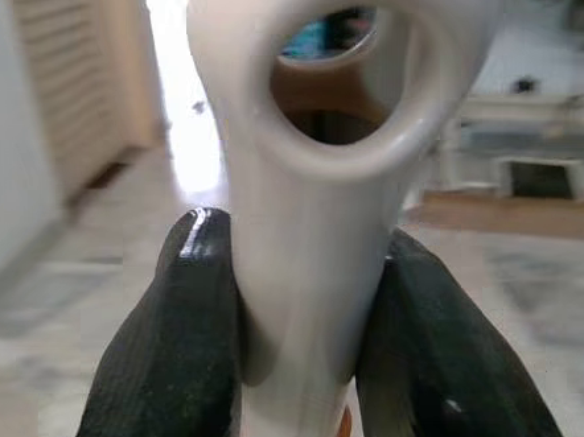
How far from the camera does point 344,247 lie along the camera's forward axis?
6.5cm

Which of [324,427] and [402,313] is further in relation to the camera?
[324,427]

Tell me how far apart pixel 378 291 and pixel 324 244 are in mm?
19

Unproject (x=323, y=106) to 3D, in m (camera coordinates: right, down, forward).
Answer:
(0.004, -0.014, 0.066)

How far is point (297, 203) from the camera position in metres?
0.061

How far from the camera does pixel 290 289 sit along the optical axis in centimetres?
7.0

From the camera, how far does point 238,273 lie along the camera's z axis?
73 mm

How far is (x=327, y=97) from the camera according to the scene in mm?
66

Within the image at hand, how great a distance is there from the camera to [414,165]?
2.51 inches

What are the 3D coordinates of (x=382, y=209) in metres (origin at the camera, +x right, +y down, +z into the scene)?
(0.011, -0.001, 0.064)

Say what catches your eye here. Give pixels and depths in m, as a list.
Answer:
- broom handle [336,83]: 0.066 m

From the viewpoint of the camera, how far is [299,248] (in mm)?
65

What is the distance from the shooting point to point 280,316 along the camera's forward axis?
7.3 centimetres

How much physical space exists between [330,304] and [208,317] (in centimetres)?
1.6
